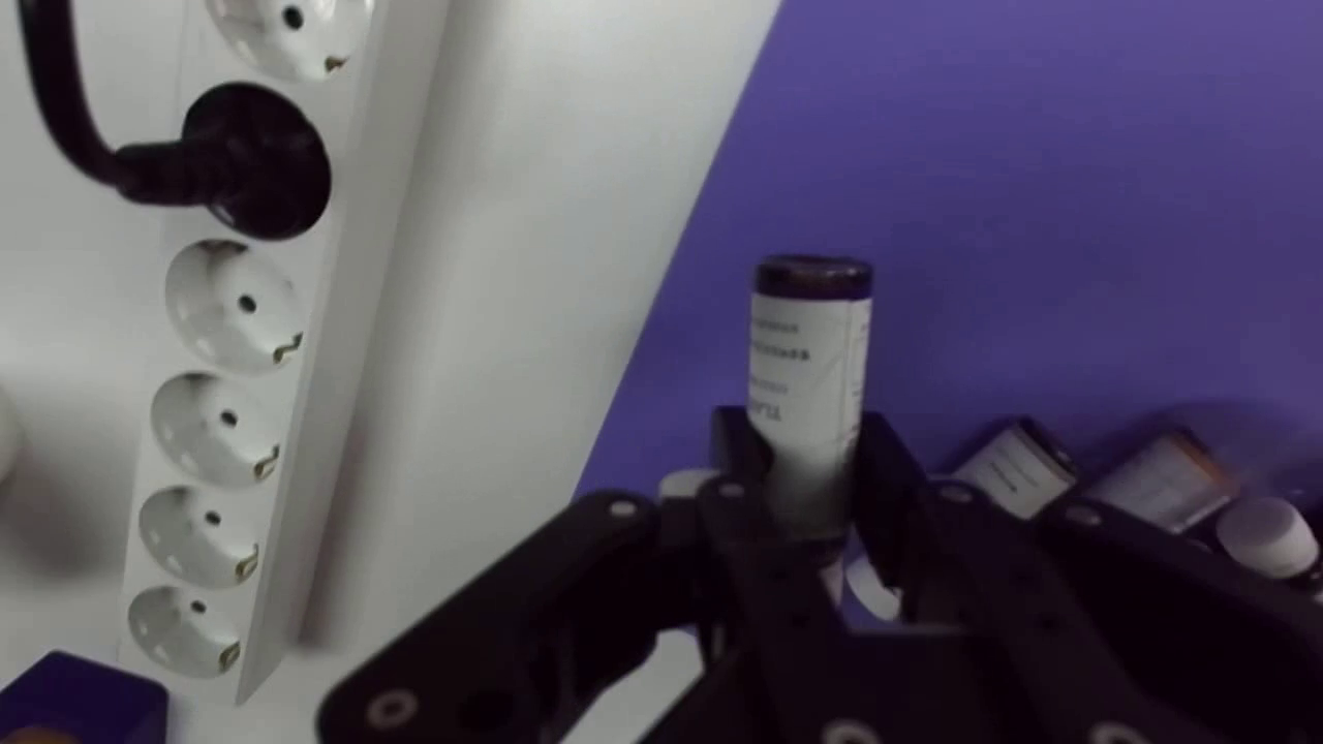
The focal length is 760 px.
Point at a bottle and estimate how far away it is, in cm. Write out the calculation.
Pixel: (809, 363)
Endpoints: (748, 391), (862, 402)
Size in the image = √((862 − 748)² + (402 − 391)²) = 115 px
True size ≈ 2.3 cm
Distance from the camera = focal length × true size / size in the image = 760 × 2.3 / 115 = 15.2 cm
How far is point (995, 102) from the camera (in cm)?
20.5
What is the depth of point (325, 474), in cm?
25.9
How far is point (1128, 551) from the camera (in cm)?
11.2
